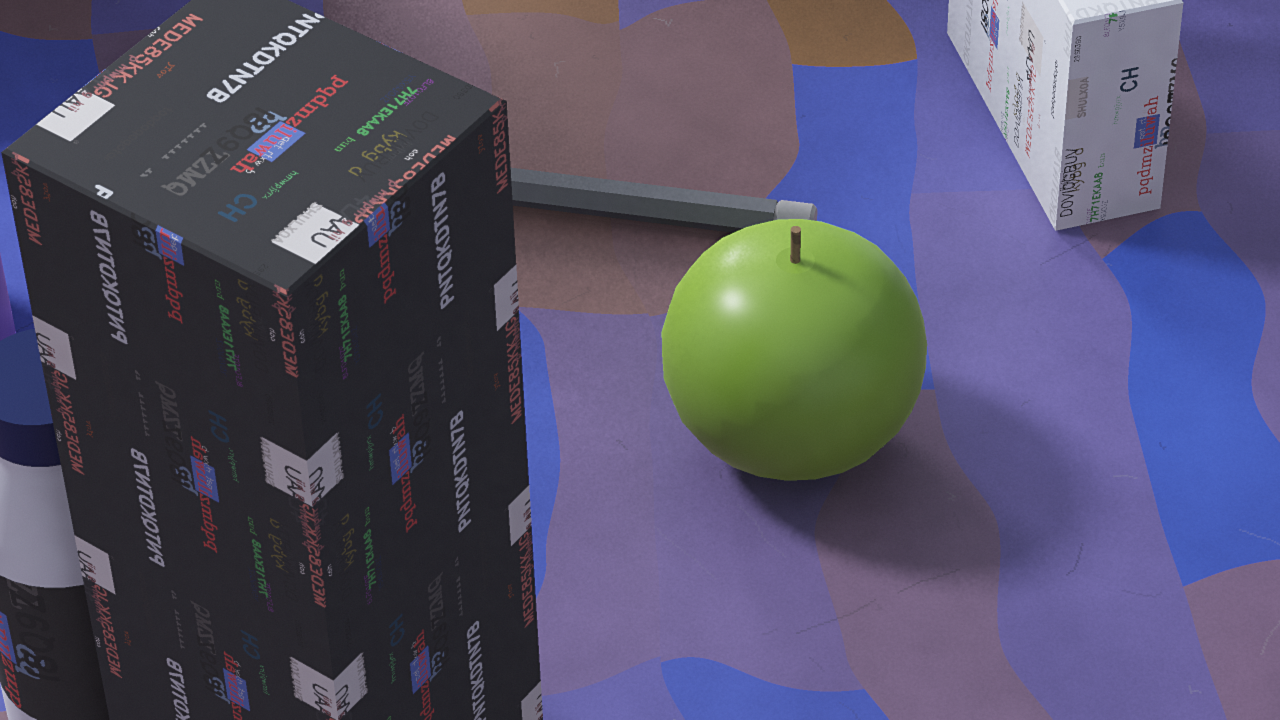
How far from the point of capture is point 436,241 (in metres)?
0.699

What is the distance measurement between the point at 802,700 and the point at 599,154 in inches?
7.93

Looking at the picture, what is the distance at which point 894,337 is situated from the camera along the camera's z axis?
86.6 centimetres

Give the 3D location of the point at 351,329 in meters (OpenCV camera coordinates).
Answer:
(-0.055, -0.006, 0.685)

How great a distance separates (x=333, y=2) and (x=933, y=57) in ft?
0.569

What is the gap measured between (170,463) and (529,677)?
126mm

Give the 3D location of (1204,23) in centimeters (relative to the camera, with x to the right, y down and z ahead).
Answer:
(16.1, -9.6, 102.2)

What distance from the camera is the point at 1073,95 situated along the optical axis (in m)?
0.928

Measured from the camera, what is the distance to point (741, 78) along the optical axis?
3.310 ft

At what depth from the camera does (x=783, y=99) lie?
1002mm

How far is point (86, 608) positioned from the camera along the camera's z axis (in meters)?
0.798

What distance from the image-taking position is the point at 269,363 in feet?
2.226

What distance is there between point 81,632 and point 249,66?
16.0cm

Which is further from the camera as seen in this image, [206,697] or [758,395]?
[758,395]

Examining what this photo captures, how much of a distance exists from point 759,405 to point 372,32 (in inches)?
8.76

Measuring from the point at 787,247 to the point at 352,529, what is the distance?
0.619 feet

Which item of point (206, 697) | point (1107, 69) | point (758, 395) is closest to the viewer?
point (206, 697)

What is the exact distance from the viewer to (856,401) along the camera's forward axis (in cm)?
86.2

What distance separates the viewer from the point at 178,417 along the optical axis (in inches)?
28.00

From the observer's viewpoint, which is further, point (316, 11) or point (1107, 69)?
point (316, 11)

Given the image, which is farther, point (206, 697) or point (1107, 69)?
point (1107, 69)

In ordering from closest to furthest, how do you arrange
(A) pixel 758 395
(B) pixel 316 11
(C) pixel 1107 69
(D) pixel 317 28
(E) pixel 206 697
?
(D) pixel 317 28 < (E) pixel 206 697 < (A) pixel 758 395 < (C) pixel 1107 69 < (B) pixel 316 11

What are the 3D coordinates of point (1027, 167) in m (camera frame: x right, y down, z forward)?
(0.105, -0.052, 0.973)
